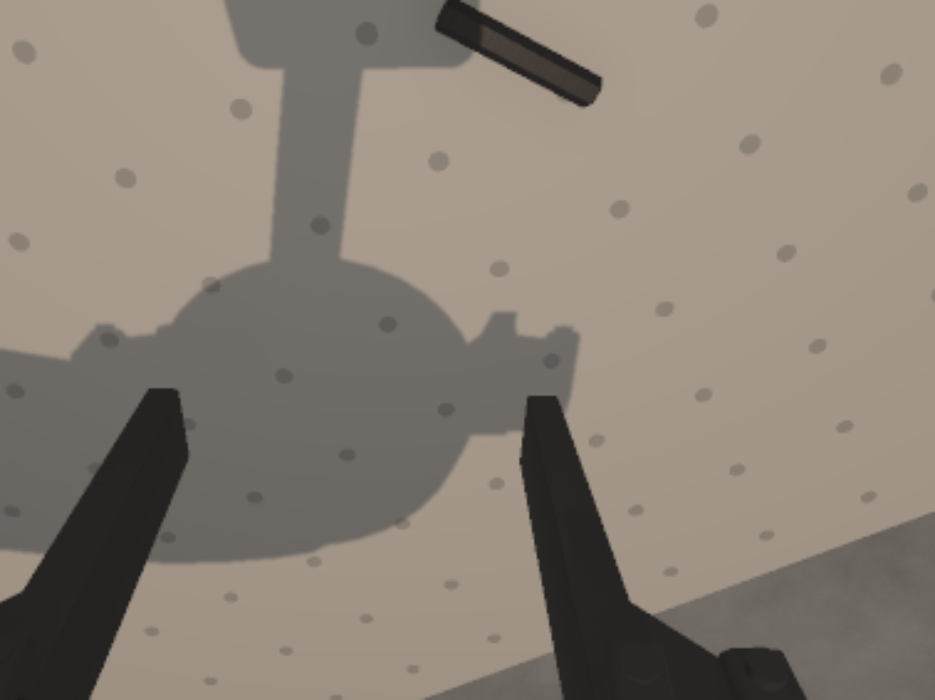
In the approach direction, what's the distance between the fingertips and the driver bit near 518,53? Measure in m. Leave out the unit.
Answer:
0.034
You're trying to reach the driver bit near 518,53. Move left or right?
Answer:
right
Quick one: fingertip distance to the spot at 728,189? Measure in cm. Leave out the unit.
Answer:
9.6
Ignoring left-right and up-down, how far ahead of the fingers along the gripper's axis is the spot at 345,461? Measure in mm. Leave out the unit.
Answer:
38
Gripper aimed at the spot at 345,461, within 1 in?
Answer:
No.
